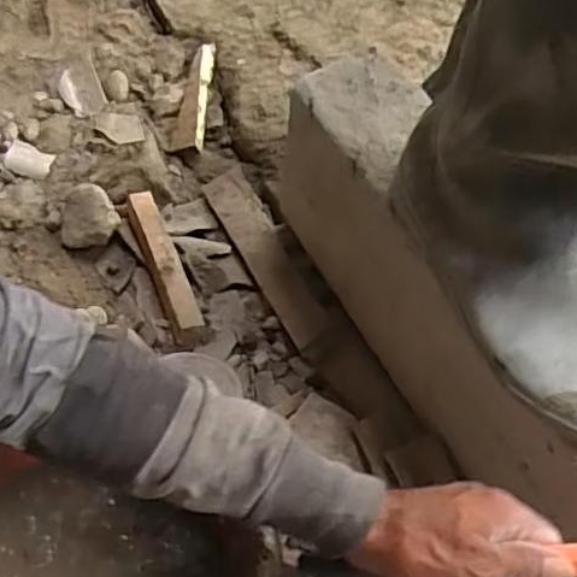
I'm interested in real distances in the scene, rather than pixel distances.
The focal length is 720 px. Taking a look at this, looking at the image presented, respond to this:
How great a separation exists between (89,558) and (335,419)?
0.279 metres

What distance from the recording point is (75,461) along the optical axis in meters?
0.400

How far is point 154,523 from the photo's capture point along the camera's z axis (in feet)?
1.871

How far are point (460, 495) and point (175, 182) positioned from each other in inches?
22.82

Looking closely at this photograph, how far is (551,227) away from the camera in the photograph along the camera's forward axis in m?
0.481

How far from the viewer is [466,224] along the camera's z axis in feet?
1.708

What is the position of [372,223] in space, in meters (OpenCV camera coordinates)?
(0.071, -0.055, 0.653)

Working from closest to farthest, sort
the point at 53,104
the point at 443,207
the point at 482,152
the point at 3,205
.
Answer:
the point at 482,152, the point at 443,207, the point at 3,205, the point at 53,104

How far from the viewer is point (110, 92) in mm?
944

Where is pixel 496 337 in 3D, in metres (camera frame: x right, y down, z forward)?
(0.142, 0.036, 0.516)

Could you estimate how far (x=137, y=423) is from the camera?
0.393 m

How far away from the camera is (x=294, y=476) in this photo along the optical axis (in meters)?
0.402

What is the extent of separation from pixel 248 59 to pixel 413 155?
18.82 inches

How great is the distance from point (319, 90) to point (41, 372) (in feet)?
1.322

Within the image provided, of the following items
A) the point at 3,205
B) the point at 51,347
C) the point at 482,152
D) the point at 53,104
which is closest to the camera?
the point at 51,347

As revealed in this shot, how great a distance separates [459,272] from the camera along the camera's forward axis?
54.0 cm

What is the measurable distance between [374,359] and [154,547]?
1.073 ft

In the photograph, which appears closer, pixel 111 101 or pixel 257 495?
pixel 257 495

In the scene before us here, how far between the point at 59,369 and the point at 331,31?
0.820 metres

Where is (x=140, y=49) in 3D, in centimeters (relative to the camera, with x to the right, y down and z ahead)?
(-20.3, -31.9, 97.9)

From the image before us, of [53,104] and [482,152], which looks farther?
[53,104]

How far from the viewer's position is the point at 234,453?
1.306 feet

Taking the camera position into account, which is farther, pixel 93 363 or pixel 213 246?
pixel 213 246
